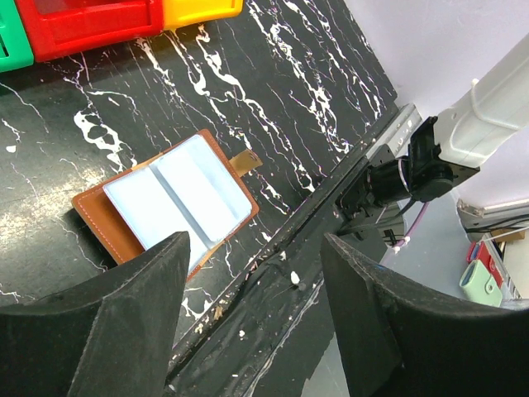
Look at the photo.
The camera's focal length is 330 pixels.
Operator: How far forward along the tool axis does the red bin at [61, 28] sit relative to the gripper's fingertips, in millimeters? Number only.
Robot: 159
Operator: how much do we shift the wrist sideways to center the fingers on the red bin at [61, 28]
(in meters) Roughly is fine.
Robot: 0.14 left
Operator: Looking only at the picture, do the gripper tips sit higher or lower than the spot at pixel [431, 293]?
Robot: higher
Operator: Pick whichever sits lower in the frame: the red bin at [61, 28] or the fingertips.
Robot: the fingertips
